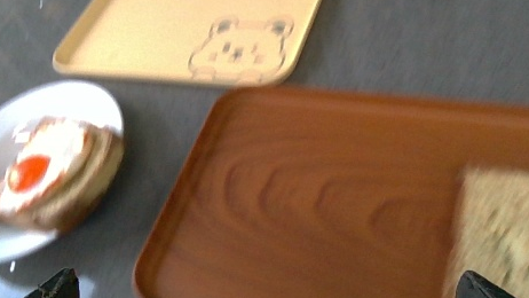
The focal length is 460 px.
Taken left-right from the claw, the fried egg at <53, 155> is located 157 millimetres left.
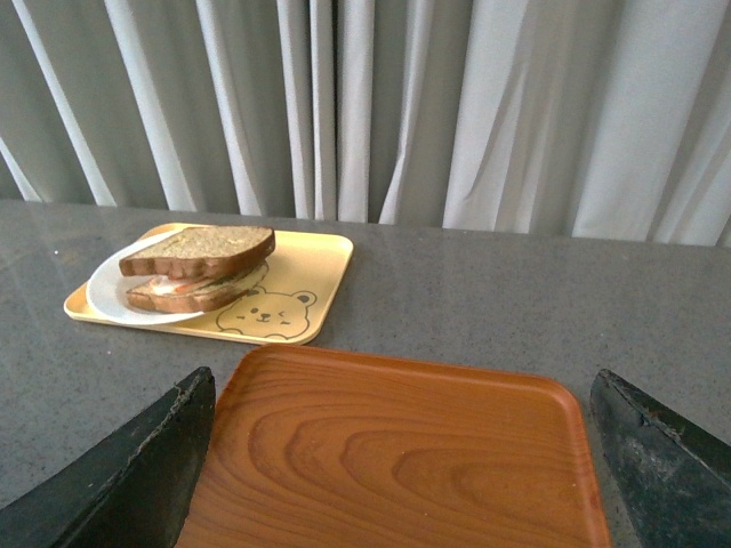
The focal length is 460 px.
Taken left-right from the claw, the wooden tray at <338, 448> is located 30 millimetres left.
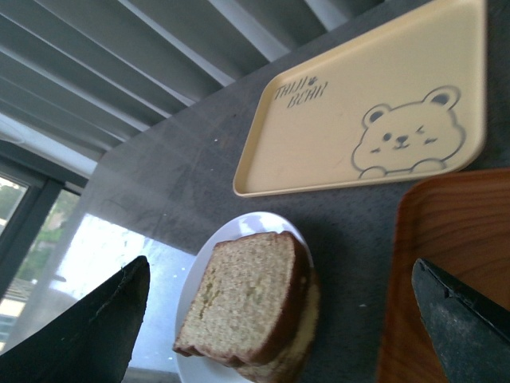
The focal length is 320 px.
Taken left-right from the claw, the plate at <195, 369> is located 70 millimetres left.
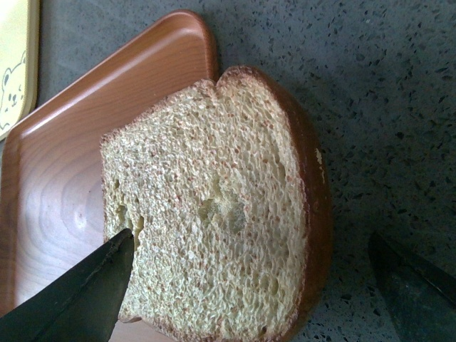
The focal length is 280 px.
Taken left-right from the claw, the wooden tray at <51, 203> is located 169 millimetres left.
